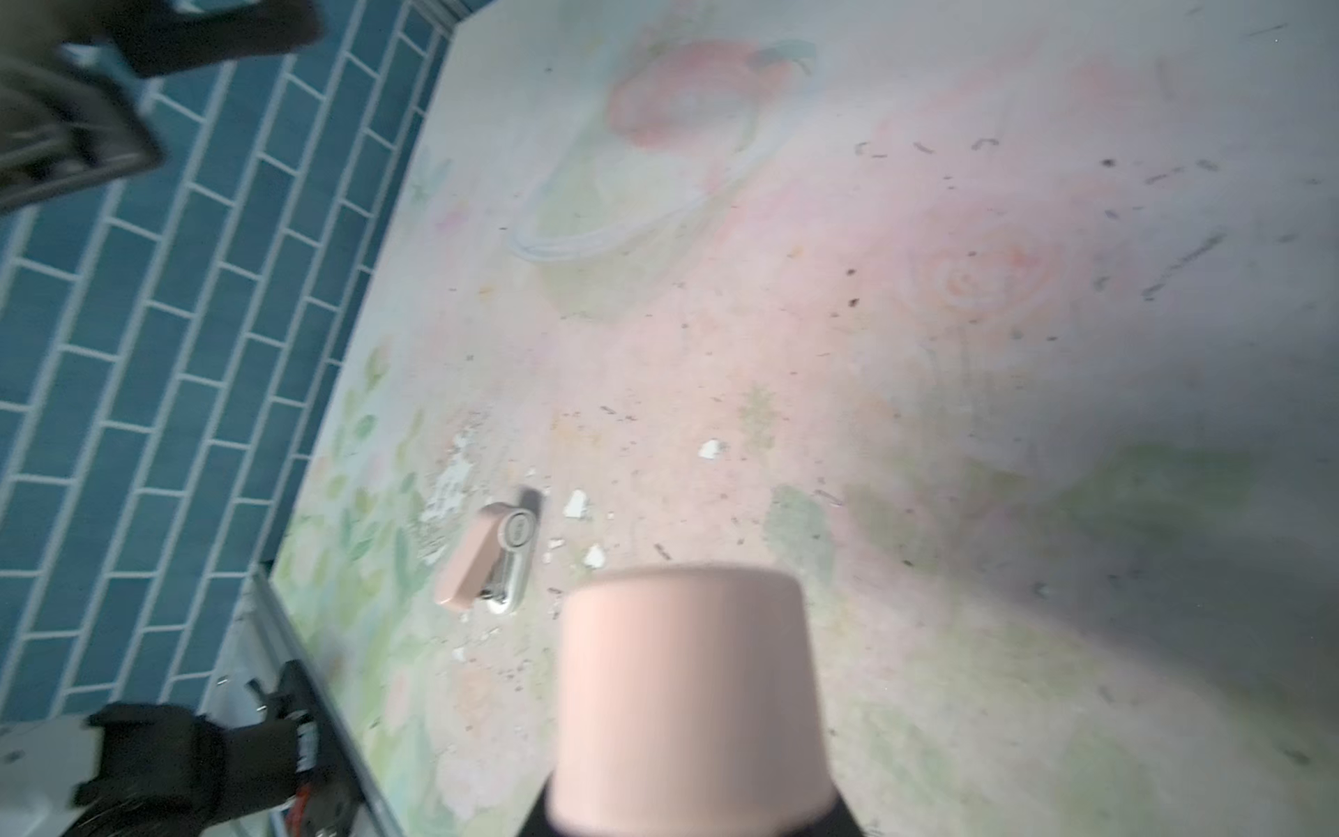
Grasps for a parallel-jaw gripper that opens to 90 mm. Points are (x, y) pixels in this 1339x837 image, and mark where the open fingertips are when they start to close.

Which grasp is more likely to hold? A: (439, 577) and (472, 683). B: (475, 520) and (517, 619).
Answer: B

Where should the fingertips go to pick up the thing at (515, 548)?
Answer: [[476, 619], [527, 486]]

